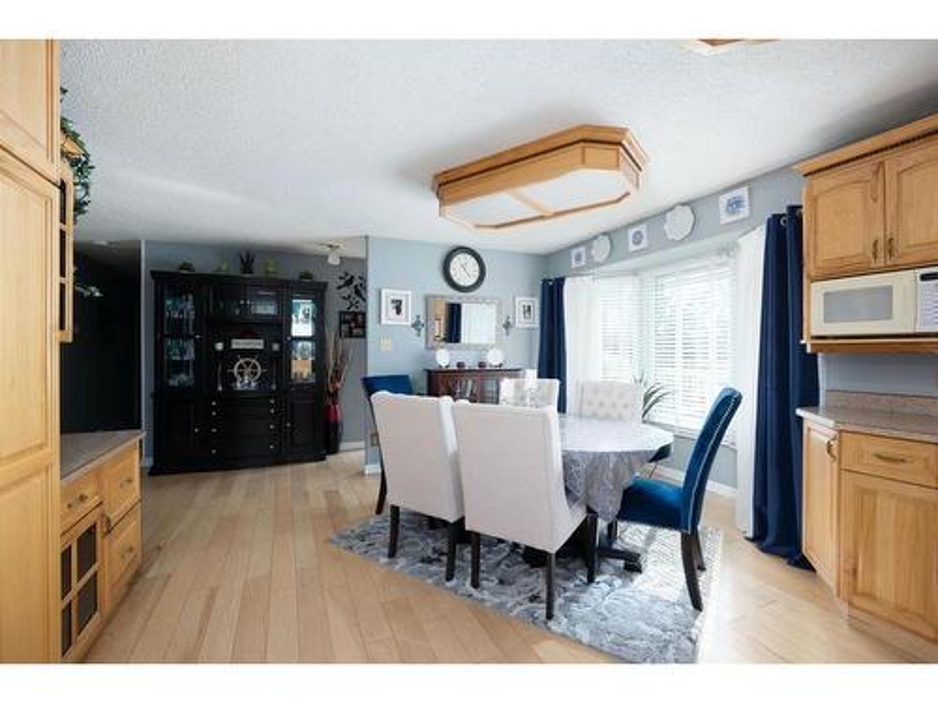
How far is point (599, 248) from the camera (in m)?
4.176
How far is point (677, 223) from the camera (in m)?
3.324
